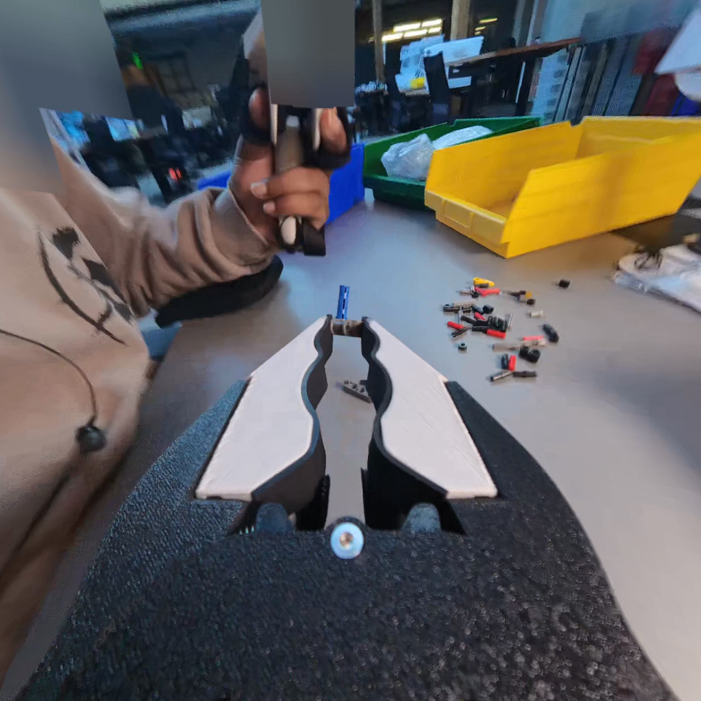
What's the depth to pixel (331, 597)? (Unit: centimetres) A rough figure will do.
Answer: 4
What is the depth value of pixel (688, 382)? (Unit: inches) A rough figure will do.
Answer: 8
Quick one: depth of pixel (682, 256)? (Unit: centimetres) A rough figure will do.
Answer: 32
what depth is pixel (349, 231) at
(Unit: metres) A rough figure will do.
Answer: 0.54
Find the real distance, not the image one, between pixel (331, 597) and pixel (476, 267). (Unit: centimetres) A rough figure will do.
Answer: 40
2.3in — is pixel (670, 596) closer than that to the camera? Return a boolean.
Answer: False
